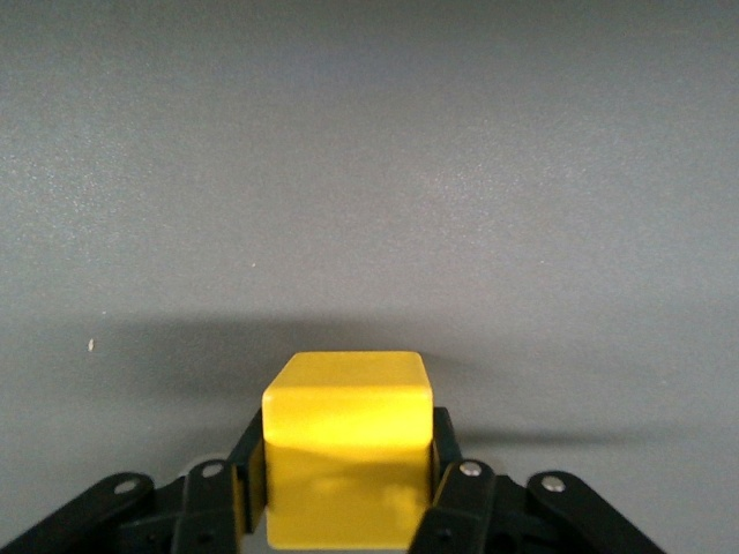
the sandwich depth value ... Not in view.
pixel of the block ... <348, 443>
